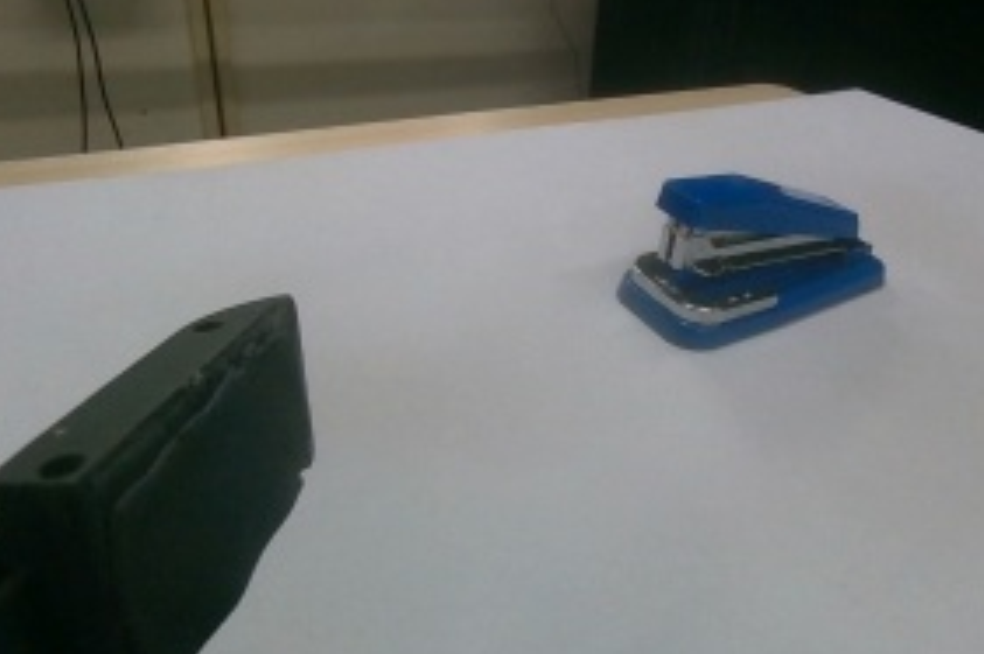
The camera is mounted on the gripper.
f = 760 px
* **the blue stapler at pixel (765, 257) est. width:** 69 mm
